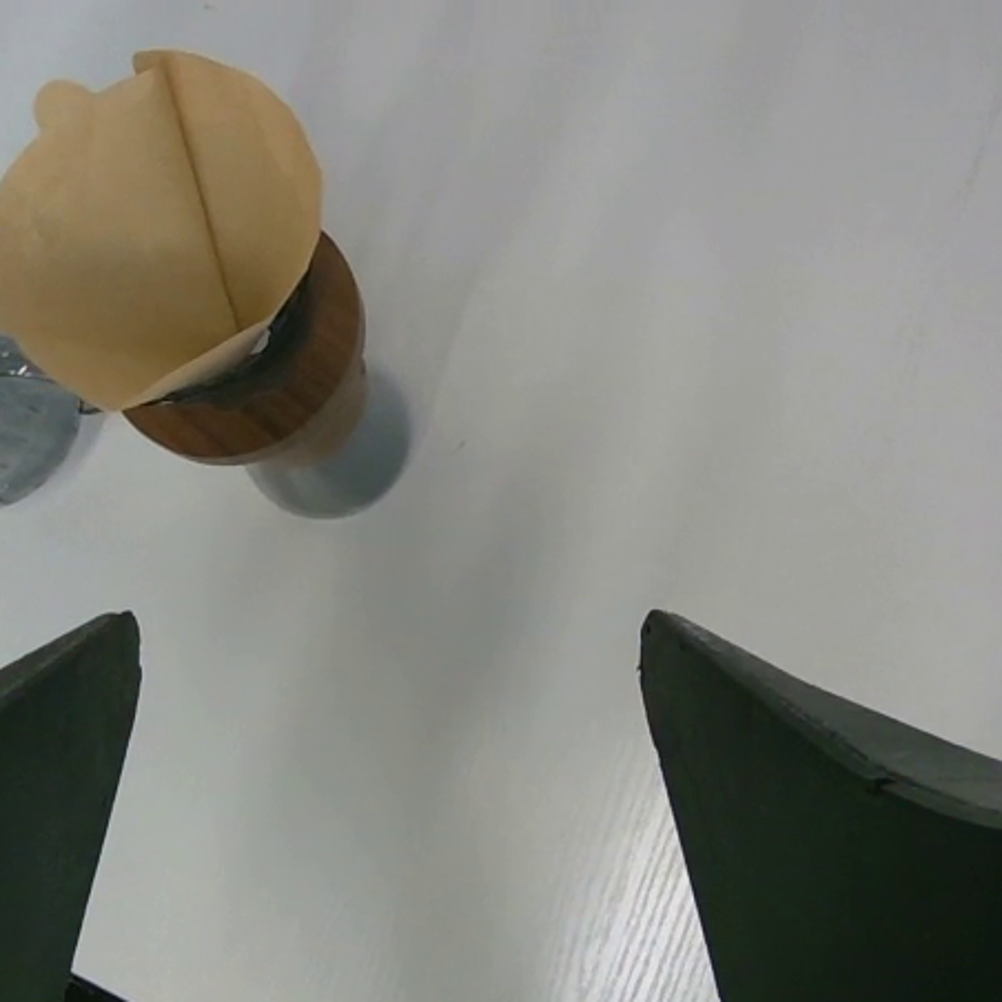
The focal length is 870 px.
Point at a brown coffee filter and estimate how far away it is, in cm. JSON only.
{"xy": [149, 233], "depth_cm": 28.3}
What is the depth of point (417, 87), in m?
0.476
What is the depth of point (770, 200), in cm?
42.9
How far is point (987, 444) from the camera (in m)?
0.391
